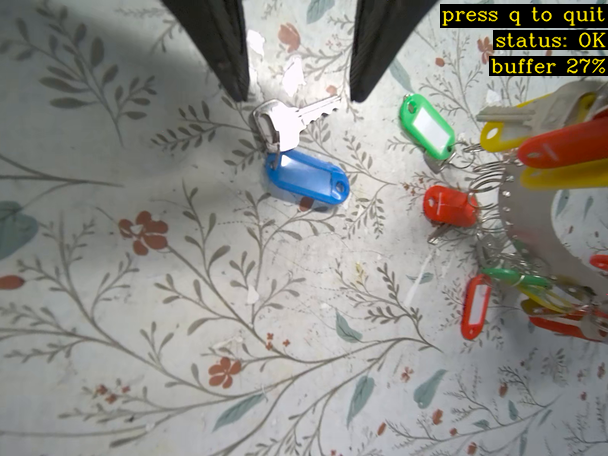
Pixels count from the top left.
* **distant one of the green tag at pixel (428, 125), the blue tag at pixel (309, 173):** the green tag
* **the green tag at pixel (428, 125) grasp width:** 24 millimetres
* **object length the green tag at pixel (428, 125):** 50 millimetres
